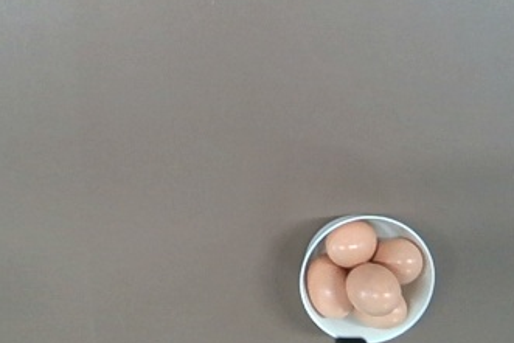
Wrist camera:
(1) distance from camera to the top egg seen at (x=351, y=244)?
Solution: It's about 0.516 m away.
(2) I'm about to grab the top egg seen at (x=351, y=244). How wide is it?
Solution: roughly 0.046 m
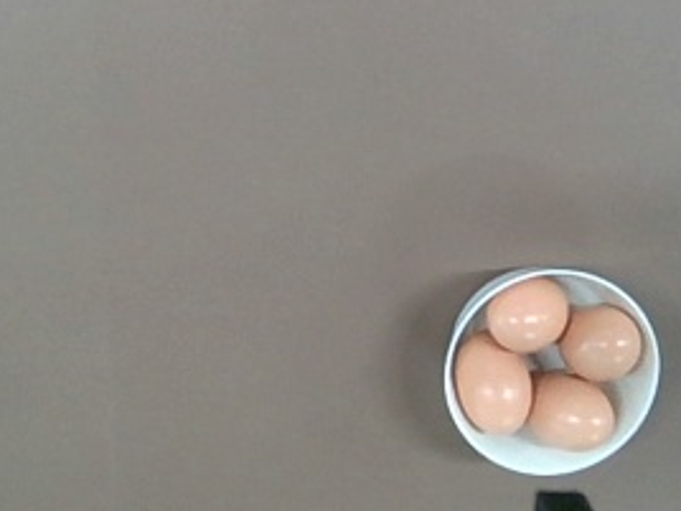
(3) distance from camera to the top egg seen at (x=529, y=313)?
Solution: It's about 0.524 m away.
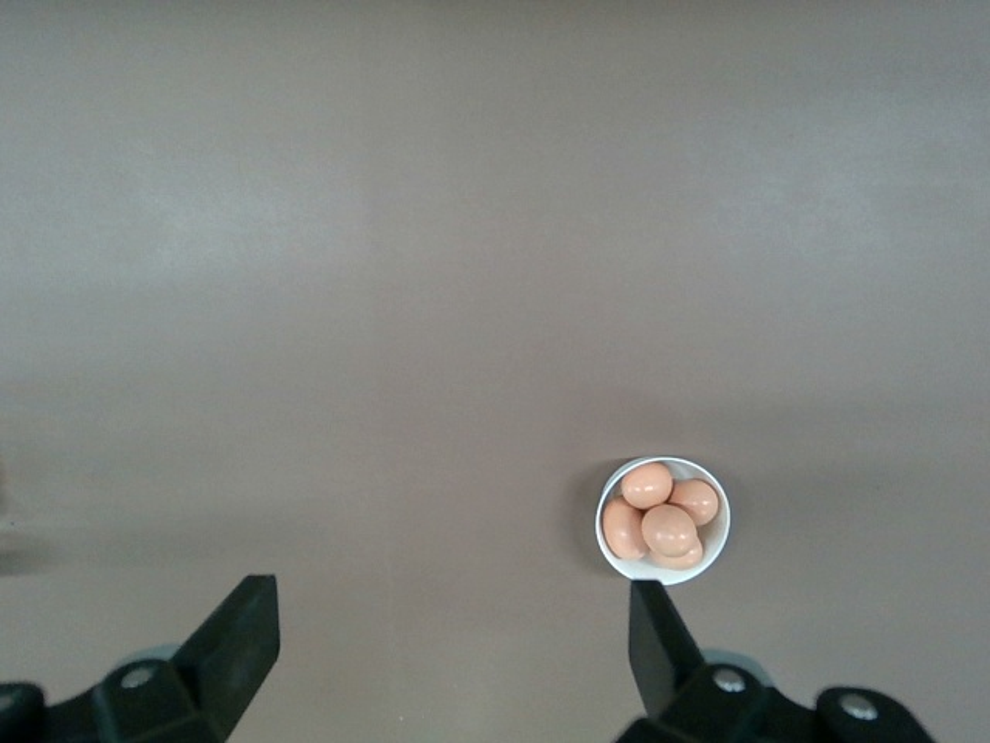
(4) distance from camera to the top egg seen at (x=647, y=483)?
Solution: It's about 0.517 m away.
